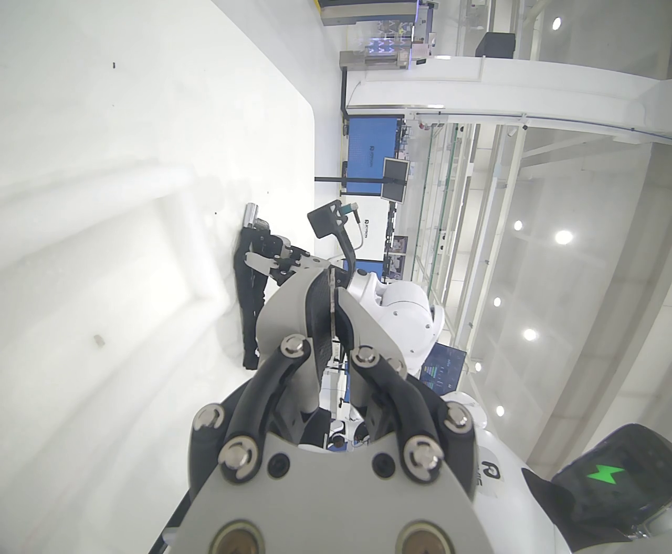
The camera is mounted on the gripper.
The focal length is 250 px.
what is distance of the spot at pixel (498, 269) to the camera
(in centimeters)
484.4 cm
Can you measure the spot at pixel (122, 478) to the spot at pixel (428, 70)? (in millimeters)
4758 mm
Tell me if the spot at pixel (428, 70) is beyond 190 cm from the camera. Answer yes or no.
yes
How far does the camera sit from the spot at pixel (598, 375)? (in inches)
124.7 in
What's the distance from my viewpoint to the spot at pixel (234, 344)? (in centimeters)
42.3 cm
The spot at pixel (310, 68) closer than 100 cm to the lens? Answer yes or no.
no
